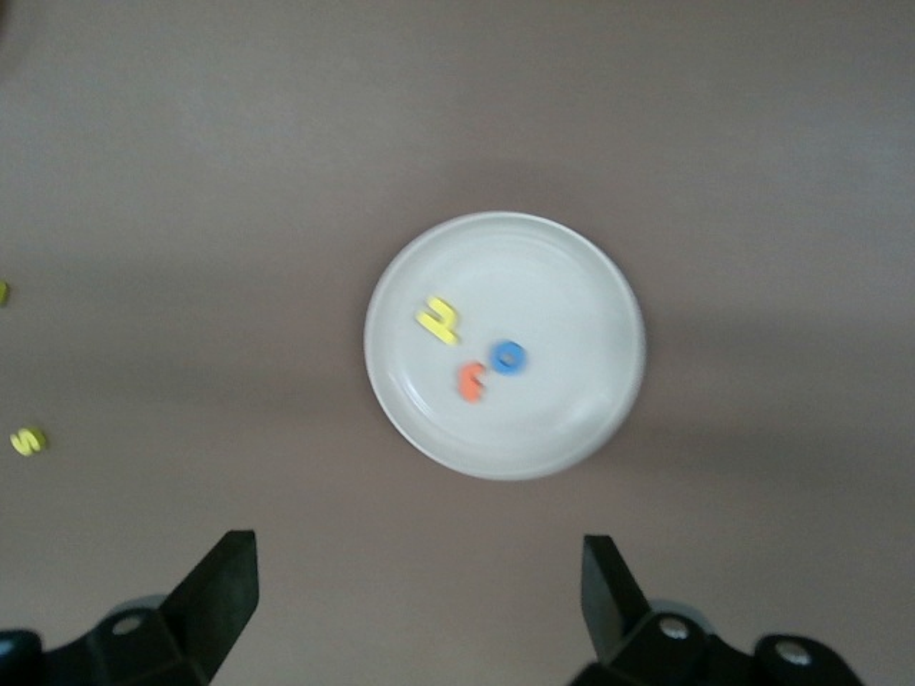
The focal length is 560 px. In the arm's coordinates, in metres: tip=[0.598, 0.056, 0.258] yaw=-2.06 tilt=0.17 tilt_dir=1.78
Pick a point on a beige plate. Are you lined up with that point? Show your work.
Beige plate: pixel (572, 372)
Where the gripper would land: (486, 348)
Offset right in the picture ≈ 0.064 m
Offset up in the picture ≈ -0.017 m
Picture right, in the arm's axes = (cos(yaw), sin(yaw)) = (cos(-2.06), sin(-2.06)) = (-0.470, -0.883)
Picture up, in the arm's axes = (-sin(yaw), cos(yaw)) = (0.883, -0.470)
Move = offset right × picture right + offset up × picture up = 0.064 × (-0.470, -0.883) + (-0.017) × (0.883, -0.470) = (-0.045, -0.049) m
New position = tip + move = (0.598, 0.056) + (-0.045, -0.049) = (0.553, 0.007) m
Distance to move = √((-0.045)² + (-0.049)²) = 0.067 m
Lined up (within 0.02 m)? 0.067 ≥ 0.02, so no
